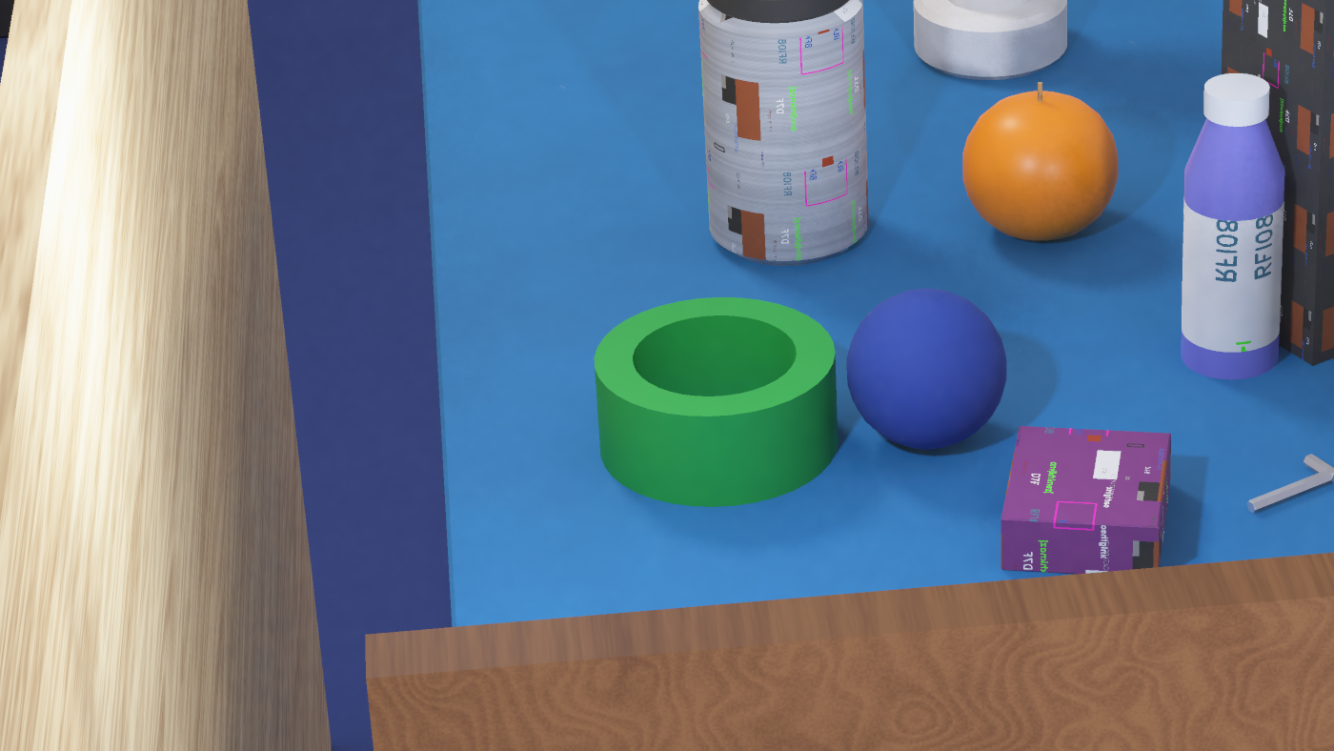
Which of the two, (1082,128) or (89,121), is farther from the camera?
(1082,128)

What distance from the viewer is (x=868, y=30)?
219.4cm

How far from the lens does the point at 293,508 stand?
2.432 meters

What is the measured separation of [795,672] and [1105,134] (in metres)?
1.003

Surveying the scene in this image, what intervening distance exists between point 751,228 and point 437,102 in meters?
0.274

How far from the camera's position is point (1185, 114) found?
2.079 m

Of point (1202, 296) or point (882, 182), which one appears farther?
point (882, 182)

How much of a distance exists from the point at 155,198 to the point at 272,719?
0.531 meters

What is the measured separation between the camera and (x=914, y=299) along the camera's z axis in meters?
1.761

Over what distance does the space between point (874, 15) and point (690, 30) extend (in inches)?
4.19

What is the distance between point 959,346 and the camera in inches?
68.72

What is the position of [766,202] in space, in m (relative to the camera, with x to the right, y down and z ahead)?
(0.050, -0.087, 1.929)

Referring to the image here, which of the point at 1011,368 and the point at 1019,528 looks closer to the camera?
the point at 1019,528

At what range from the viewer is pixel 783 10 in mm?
1878

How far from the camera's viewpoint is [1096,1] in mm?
2213

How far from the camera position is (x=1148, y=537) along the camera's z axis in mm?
1673

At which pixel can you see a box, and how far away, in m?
(1085, 500), 1.691 m

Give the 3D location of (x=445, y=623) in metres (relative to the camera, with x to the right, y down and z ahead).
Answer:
(-0.161, 0.180, 2.790)
